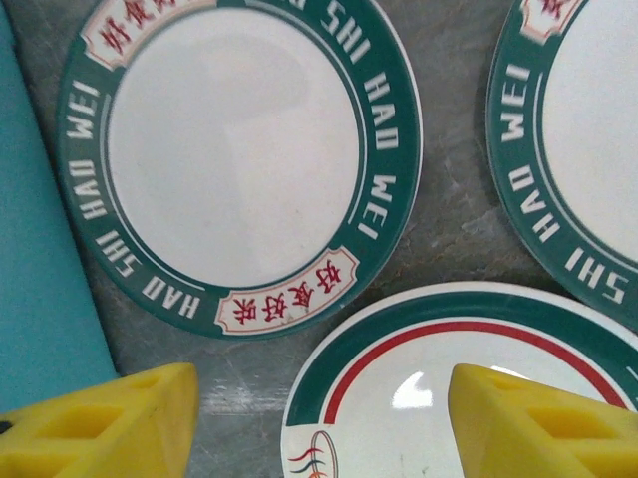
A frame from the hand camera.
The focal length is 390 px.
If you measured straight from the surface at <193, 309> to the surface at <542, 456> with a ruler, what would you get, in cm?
18 cm
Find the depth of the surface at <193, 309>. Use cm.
20 cm
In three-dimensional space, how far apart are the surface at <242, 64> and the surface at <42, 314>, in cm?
16 cm
